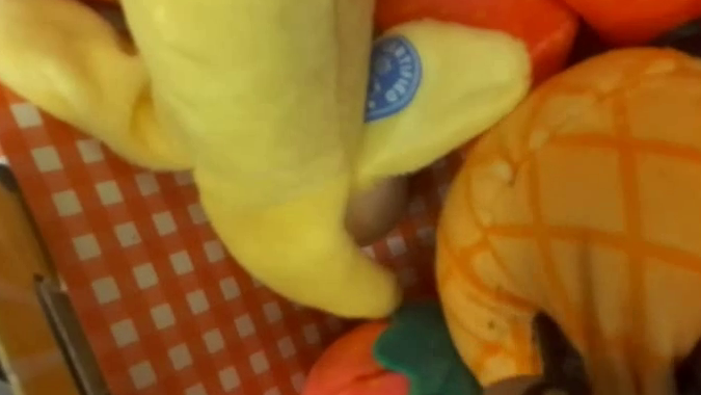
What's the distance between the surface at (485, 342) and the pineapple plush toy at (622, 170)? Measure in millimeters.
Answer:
48 millimetres
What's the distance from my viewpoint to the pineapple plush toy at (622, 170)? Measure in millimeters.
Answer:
148 millimetres
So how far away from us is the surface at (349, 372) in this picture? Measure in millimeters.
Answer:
190 millimetres
